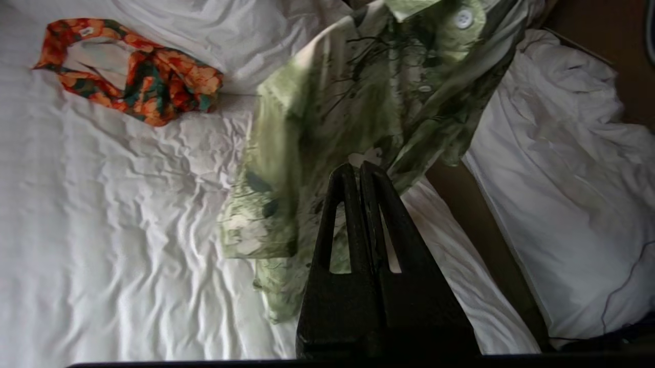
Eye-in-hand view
Length of the orange-and-dark-green patterned garment seen at x=138, y=81 (longest side)?
Answer:
It measures roughly 46.0cm.
Any idea how wide the orange-and-dark-green patterned garment seen at x=138, y=81 is?
Answer:
Roughly 21.0cm.
